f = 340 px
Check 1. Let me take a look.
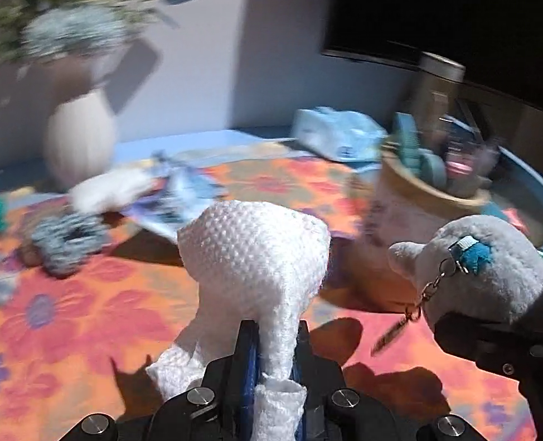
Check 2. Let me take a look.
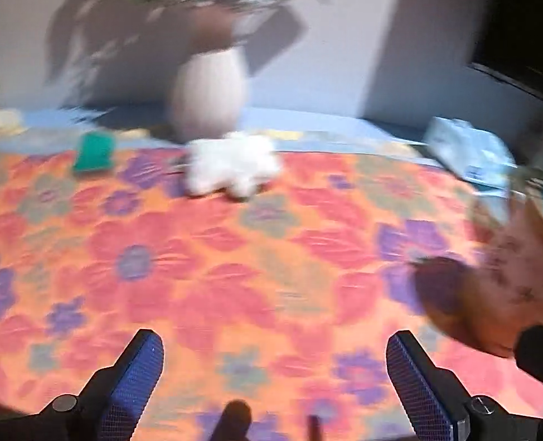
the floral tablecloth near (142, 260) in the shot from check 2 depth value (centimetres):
25.5
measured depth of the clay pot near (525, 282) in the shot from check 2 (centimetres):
19.2
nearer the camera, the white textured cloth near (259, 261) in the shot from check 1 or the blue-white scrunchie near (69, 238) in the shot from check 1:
white textured cloth
